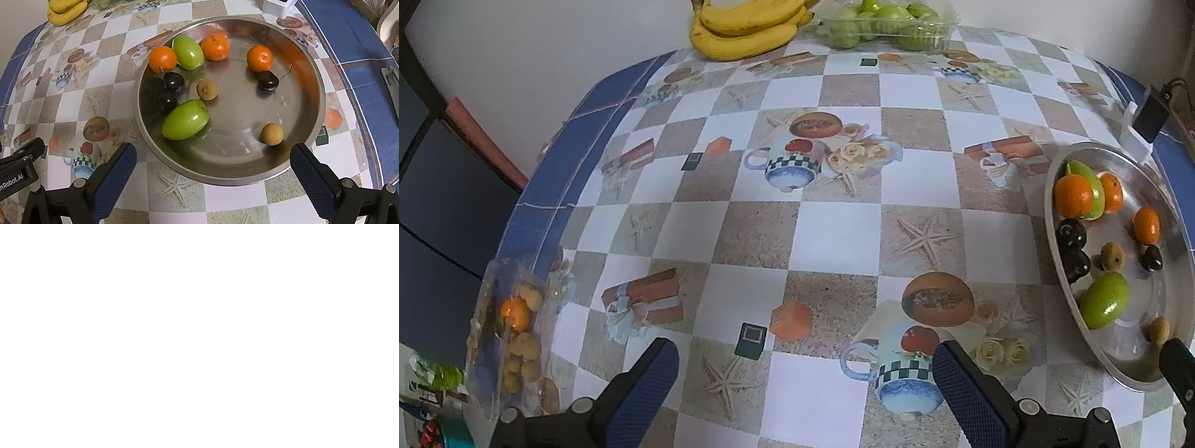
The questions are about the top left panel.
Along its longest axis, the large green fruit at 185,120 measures 5.7 cm.
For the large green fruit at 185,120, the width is 3.7 cm.
